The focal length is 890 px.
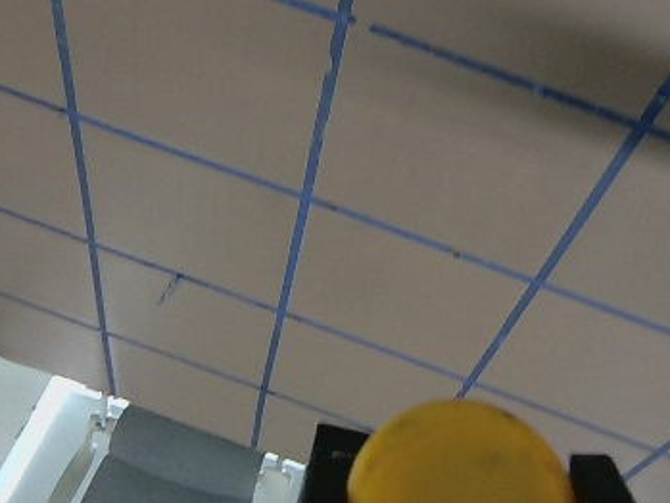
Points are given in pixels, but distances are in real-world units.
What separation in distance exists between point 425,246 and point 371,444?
0.730 meters

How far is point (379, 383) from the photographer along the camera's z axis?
1.144 meters

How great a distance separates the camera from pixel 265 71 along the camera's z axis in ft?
2.415

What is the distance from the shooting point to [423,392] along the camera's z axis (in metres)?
1.130

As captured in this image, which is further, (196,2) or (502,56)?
(196,2)

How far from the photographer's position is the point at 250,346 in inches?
46.28

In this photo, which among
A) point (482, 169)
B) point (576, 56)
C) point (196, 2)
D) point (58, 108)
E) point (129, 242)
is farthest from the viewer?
point (129, 242)

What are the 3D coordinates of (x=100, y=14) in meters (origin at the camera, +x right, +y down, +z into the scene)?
(-0.194, -0.197, 0.744)

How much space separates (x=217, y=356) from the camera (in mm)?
1231

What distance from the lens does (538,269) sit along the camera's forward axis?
83.9cm

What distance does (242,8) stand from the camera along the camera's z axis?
0.684 metres

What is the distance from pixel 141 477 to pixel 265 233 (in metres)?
1.505

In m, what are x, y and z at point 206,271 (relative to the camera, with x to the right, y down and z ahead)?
(-0.148, 0.023, 1.050)

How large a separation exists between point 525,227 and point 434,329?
233 millimetres

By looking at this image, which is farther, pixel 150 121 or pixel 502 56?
pixel 150 121

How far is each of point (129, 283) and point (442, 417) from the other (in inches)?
40.56

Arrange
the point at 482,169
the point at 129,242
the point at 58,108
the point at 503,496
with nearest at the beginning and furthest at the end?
the point at 503,496 < the point at 482,169 < the point at 58,108 < the point at 129,242

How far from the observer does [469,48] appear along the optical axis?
64.4cm

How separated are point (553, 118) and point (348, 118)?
0.175 metres

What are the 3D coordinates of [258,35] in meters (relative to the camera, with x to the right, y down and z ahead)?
(-0.061, -0.172, 0.705)

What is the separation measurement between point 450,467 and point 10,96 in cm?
84.0

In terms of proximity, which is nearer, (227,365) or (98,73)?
(98,73)

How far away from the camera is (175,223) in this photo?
986 millimetres
